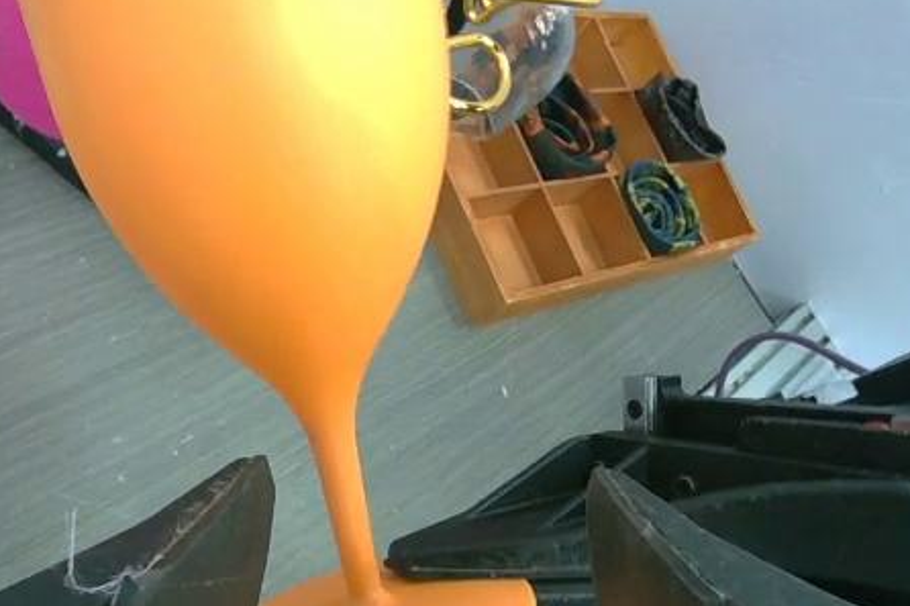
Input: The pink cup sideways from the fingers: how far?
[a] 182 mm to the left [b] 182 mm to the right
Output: [a] 182 mm to the left
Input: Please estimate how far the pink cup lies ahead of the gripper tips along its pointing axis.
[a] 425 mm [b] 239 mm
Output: [b] 239 mm
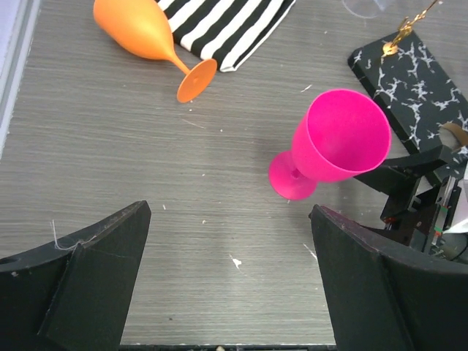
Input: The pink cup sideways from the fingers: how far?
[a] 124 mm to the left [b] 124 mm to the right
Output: [b] 124 mm to the right
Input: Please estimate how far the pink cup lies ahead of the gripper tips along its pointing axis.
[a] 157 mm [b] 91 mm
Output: [a] 157 mm
